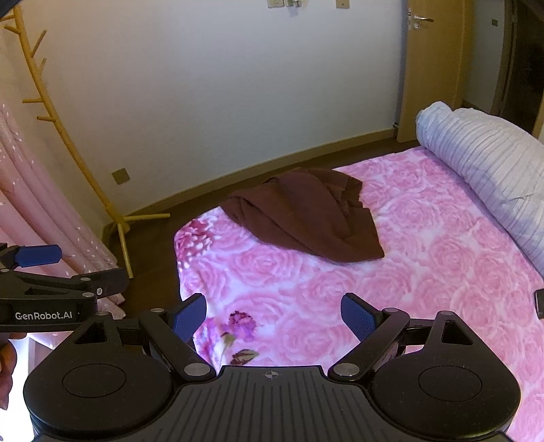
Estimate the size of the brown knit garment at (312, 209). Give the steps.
Actual span ≈ 32.4 cm
Opposite edges: (240, 190), (375, 227)
Span in pixels = √((375 − 240)² + (227 − 190)²) = 140 px
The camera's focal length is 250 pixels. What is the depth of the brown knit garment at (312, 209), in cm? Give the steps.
Distance = focal length × actual span ÷ span in pixels = 250 × 32.4 ÷ 140 = 57.9 cm
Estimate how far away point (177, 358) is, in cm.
6.1
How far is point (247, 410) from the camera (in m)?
0.042
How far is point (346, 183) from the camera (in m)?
0.557
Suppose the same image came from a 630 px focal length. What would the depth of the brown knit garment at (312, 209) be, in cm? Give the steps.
Distance = focal length × actual span ÷ span in pixels = 630 × 32.4 ÷ 140 = 145.8 cm
